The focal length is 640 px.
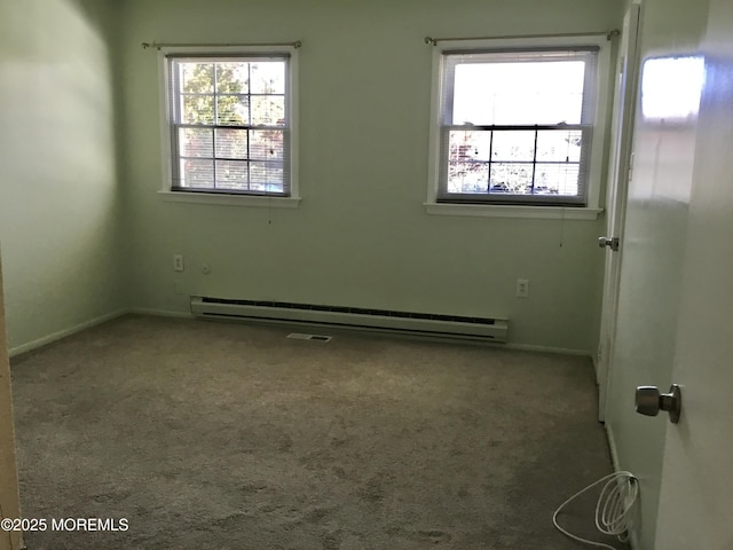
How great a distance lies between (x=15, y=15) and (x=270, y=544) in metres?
3.39

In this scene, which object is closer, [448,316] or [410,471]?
[410,471]

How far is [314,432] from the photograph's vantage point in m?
2.87

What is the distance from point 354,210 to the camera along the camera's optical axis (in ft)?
14.3

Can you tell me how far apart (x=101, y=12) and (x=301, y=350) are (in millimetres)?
2731

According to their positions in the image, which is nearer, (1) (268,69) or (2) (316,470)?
(2) (316,470)

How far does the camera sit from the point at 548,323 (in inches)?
164

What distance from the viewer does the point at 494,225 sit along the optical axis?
414 centimetres

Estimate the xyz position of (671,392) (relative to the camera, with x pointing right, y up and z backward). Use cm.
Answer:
(45, -17, -94)

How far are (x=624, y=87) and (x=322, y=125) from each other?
2.07 meters

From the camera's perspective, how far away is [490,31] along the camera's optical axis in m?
3.95

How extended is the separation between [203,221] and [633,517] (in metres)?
3.54

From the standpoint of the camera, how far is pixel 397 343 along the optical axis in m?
4.27

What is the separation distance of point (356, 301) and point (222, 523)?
8.01 ft

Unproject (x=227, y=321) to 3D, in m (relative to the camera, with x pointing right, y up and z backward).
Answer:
(-1.03, -0.34, -4.71)

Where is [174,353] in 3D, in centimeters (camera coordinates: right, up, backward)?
(-119, -49, -397)

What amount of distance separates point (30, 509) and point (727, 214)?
2333 mm

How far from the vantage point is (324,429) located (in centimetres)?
291

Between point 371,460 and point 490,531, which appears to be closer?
point 490,531

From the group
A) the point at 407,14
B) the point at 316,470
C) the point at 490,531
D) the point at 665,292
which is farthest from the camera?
the point at 407,14

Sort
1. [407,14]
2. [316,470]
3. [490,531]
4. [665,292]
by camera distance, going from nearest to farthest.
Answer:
[665,292] < [490,531] < [316,470] < [407,14]

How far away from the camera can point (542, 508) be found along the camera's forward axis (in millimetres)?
2287

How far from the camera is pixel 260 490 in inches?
93.0
